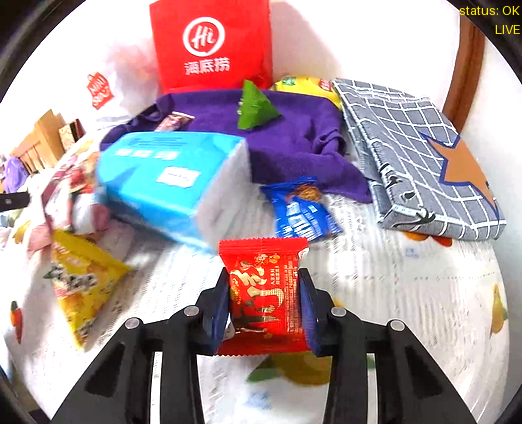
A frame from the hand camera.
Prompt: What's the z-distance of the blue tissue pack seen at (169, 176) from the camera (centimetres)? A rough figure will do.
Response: about 12 centimeters

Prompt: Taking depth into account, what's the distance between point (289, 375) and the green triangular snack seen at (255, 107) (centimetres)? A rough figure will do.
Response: about 29 centimeters

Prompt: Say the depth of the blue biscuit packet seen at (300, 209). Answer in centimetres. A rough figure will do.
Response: about 15 centimeters

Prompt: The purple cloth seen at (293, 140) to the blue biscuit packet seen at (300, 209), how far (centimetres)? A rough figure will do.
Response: about 12 centimeters

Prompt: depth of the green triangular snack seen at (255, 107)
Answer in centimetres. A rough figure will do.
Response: about 24 centimeters

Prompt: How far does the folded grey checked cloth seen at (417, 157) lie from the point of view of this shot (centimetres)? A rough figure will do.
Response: about 20 centimeters

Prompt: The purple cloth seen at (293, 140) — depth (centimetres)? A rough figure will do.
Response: about 24 centimeters

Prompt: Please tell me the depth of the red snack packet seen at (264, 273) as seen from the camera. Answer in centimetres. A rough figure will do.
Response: about 11 centimeters

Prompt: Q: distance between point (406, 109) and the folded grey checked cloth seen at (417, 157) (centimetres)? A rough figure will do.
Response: about 15 centimeters

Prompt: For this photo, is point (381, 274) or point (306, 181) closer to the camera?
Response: point (381, 274)

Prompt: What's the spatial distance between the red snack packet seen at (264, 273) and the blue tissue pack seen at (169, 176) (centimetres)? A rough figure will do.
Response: about 9 centimeters

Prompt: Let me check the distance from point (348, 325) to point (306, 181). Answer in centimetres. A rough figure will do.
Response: about 13 centimeters

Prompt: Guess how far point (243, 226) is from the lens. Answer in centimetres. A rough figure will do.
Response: about 17 centimeters

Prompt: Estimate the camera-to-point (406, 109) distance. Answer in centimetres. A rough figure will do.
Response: about 27 centimeters

